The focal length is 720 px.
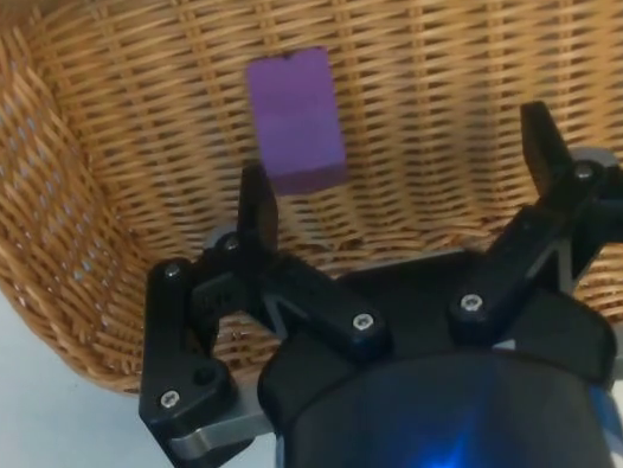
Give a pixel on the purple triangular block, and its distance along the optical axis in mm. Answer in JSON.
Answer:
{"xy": [296, 122], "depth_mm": 262}

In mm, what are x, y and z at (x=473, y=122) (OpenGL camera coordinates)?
(63, 43, -285)

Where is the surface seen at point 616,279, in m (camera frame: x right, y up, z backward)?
(0.123, -0.018, -0.297)

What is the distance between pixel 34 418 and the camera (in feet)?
1.395

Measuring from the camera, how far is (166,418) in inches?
5.54

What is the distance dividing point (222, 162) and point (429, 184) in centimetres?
8.7

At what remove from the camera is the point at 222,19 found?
259 mm

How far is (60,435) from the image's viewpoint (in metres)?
0.434

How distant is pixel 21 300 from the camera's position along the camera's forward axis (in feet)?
0.920

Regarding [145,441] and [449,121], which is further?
[145,441]

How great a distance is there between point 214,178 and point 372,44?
3.32 inches

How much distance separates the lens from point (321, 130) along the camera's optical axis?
262mm

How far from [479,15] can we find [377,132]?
0.185 feet

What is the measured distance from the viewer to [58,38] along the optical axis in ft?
0.869

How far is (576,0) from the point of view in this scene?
10.12 inches

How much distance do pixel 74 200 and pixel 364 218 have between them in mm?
122

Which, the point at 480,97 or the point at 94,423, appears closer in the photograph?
the point at 480,97

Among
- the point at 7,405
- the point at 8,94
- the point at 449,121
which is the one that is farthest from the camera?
the point at 7,405
